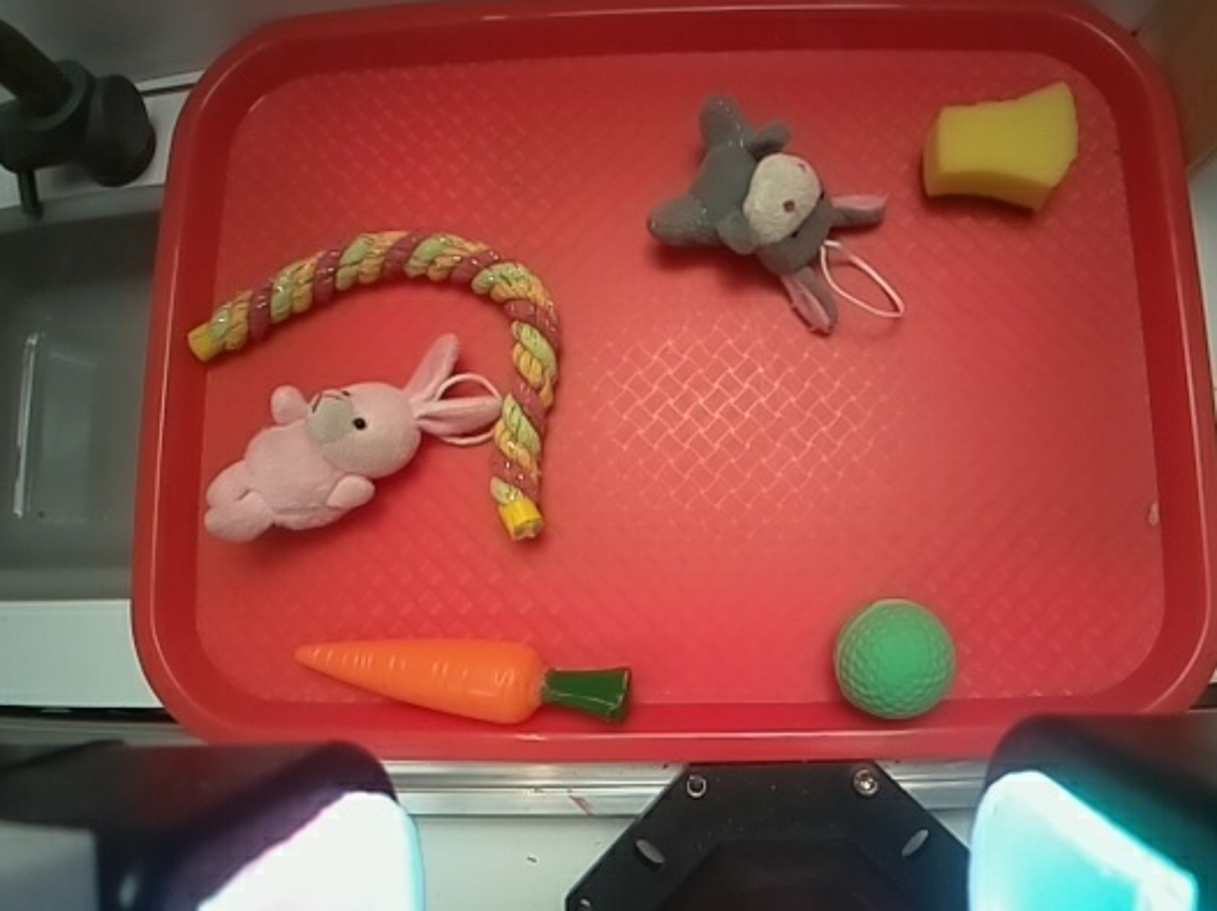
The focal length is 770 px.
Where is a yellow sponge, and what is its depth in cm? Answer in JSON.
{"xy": [1005, 144], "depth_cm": 28.1}
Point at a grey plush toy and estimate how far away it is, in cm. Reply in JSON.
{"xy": [757, 202], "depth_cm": 27.9}
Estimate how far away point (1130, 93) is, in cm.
29.9
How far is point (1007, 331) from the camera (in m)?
0.299
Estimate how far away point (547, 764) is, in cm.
28.6
